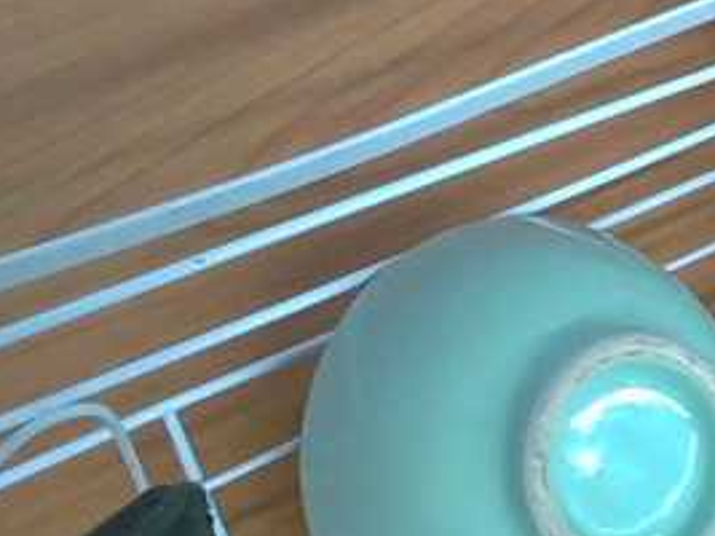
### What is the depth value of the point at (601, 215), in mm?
Depth: 347 mm.

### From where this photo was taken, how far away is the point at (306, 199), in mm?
339 mm.

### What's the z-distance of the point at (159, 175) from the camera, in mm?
That's 339 mm.

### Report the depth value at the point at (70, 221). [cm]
The depth is 33.0 cm.

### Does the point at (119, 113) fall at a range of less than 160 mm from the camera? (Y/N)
N

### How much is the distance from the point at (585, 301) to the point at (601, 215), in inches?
The distance is about 4.7 in.

